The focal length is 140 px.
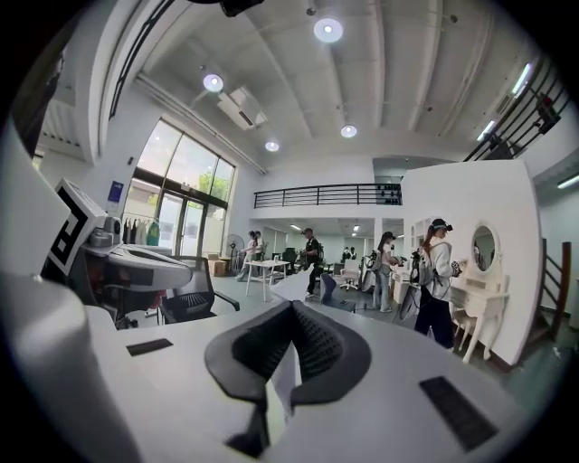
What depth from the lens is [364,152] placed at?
4.993 metres

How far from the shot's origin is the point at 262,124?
4.914m

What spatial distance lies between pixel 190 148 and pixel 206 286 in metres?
5.144

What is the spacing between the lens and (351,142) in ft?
17.061

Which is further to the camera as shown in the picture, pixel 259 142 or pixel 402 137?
pixel 259 142

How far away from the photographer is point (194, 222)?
422.5cm

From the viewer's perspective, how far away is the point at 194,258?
1141mm

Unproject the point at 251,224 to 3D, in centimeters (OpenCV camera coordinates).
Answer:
(-208.3, -42.5, 652.7)

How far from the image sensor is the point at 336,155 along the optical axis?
17.827 ft

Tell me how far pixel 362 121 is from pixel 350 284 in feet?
21.468

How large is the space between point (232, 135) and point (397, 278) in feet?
24.145

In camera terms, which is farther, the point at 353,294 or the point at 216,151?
the point at 216,151

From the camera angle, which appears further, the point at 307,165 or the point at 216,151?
the point at 307,165

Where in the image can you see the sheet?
[277, 390]

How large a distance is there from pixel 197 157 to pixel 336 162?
5541 millimetres

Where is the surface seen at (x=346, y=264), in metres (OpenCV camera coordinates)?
(1.797, 1.070, 4.498)

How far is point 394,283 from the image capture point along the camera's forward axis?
3062mm

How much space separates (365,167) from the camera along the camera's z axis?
4974 millimetres
